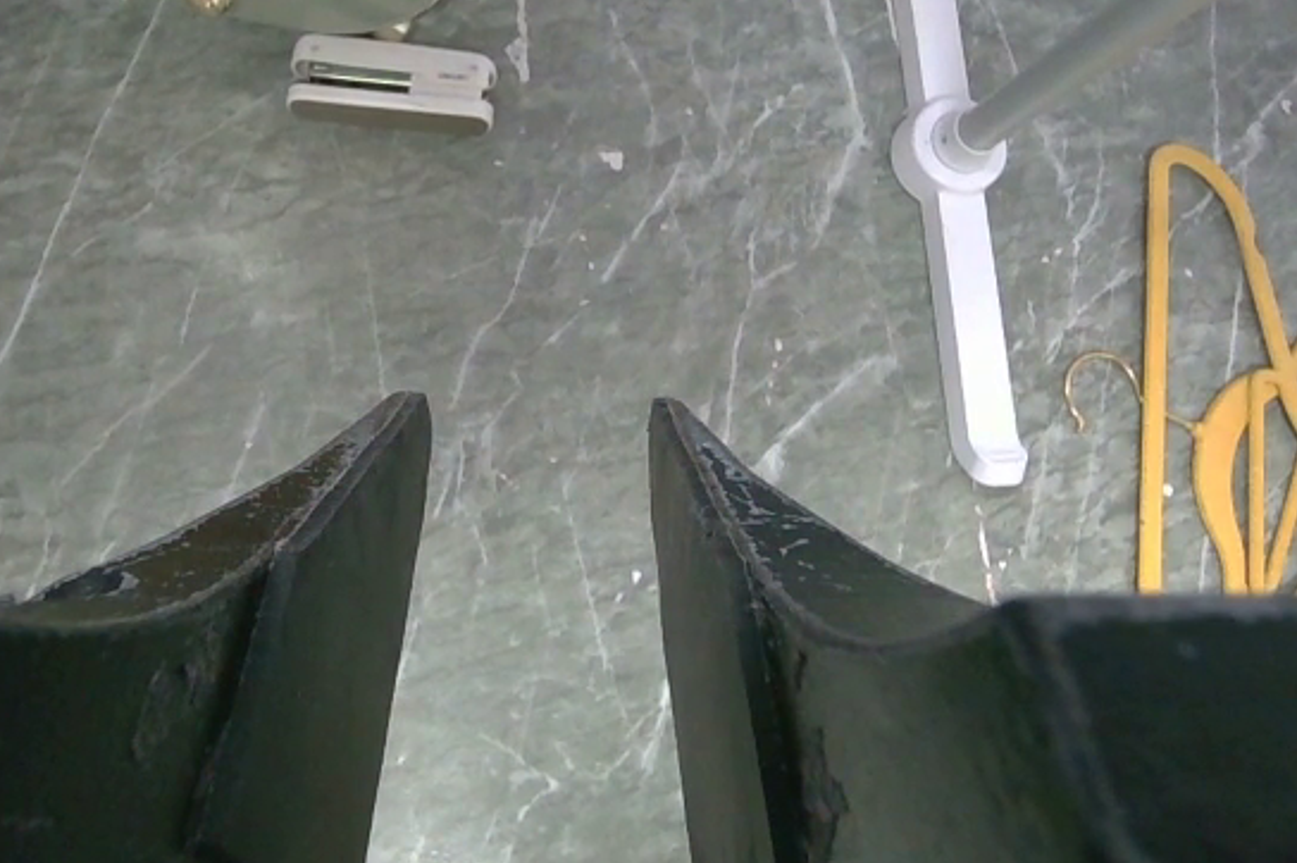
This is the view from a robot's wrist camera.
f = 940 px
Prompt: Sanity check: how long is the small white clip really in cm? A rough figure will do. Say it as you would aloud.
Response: Ten centimetres.

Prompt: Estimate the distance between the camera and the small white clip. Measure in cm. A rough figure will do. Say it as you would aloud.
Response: Forty-eight centimetres.

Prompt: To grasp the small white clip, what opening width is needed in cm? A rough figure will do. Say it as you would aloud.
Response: Four centimetres.

